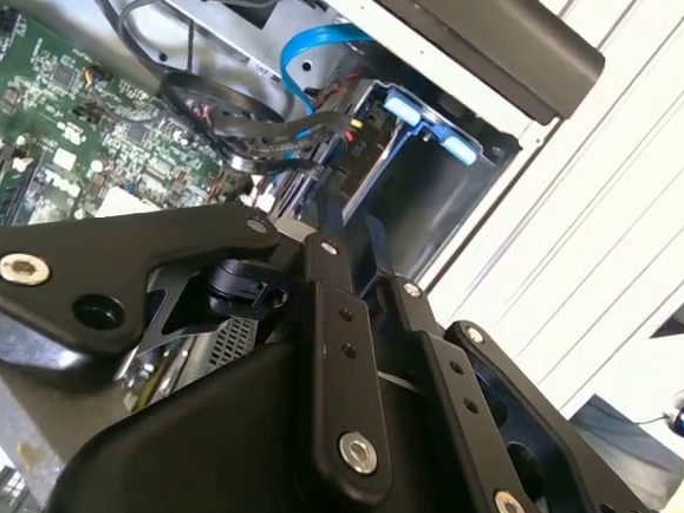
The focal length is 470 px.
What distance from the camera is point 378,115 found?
0.675 feet

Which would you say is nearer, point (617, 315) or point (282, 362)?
point (282, 362)

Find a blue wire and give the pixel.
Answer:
(306, 43)

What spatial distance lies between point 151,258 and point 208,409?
0.100ft

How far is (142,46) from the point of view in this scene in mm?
320

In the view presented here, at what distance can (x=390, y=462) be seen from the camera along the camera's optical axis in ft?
0.220

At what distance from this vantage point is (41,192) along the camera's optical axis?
0.341 metres

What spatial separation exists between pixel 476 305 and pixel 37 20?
1.310 ft

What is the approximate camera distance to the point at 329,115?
19.9 cm

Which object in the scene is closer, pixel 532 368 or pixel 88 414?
pixel 88 414

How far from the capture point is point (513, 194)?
14.92 inches

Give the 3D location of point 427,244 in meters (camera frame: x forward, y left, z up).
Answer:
(0.239, -0.043, 0.006)

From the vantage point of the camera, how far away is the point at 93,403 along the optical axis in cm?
6.6

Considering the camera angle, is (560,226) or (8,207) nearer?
(8,207)

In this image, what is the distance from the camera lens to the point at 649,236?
39.5 cm

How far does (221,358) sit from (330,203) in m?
0.150

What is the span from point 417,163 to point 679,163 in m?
0.223

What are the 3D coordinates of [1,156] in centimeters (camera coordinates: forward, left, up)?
(31.4, 23.7, 7.0)
